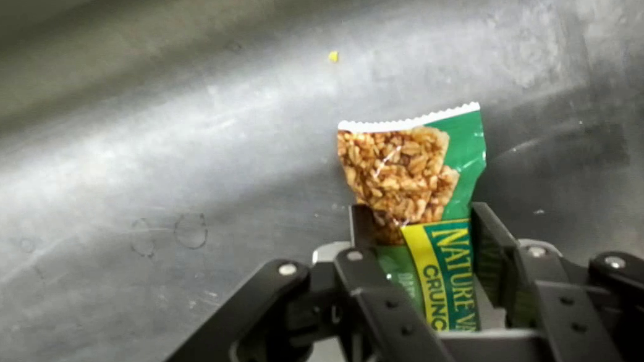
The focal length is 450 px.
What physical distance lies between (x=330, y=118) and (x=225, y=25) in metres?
0.05

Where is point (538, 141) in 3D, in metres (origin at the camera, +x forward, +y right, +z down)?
(0.177, 0.086, -0.016)

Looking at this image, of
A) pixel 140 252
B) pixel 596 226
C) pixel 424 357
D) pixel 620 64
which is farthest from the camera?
pixel 140 252

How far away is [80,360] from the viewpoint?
224 mm

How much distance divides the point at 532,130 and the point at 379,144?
2.51 inches

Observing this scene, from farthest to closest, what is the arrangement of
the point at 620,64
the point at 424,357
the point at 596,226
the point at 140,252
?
the point at 140,252 → the point at 596,226 → the point at 620,64 → the point at 424,357

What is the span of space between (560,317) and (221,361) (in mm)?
70

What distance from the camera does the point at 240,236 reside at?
20.1 cm

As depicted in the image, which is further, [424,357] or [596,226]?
[596,226]

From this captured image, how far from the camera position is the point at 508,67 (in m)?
0.17

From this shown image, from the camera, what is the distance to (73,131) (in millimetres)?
195

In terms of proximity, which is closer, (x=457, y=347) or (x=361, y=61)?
(x=457, y=347)

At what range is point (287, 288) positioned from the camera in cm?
11.2

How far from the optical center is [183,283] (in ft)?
0.69

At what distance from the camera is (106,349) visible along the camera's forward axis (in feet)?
0.73

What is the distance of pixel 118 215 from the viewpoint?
0.668ft

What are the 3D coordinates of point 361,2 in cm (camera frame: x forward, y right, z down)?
(17.1, 1.5, -6.7)

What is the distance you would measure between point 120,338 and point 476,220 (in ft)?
0.57

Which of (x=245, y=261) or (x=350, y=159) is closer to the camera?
(x=350, y=159)

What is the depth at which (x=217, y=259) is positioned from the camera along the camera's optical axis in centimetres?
20.5

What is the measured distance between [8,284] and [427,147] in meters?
0.20

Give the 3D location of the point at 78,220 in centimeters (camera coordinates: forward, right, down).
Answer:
(20.6, -10.8, 1.8)

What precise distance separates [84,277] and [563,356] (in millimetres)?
203
